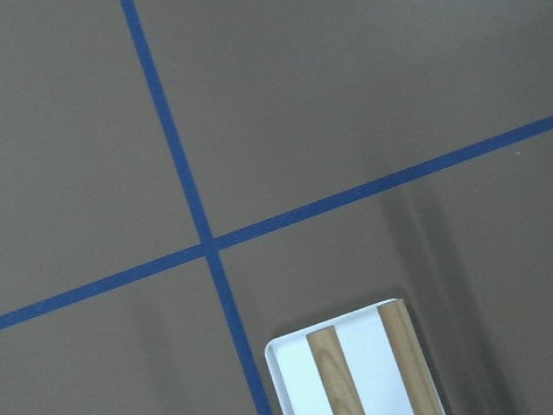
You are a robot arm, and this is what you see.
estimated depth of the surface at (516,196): 16 inches
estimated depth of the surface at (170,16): 18 inches
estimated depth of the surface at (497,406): 15 inches
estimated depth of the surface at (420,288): 16 inches
